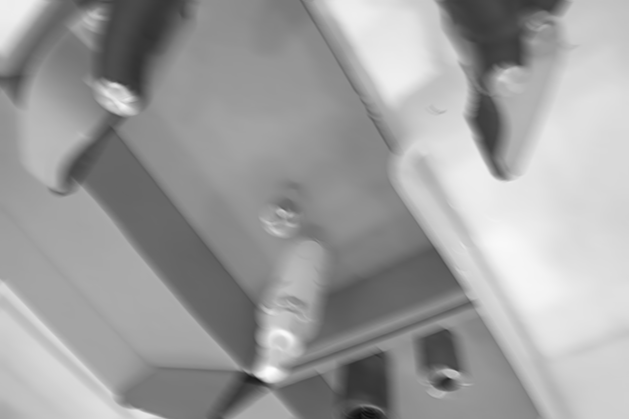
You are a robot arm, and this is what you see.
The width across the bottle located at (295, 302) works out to 4.0 centimeters.
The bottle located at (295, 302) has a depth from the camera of 25.3 centimeters.
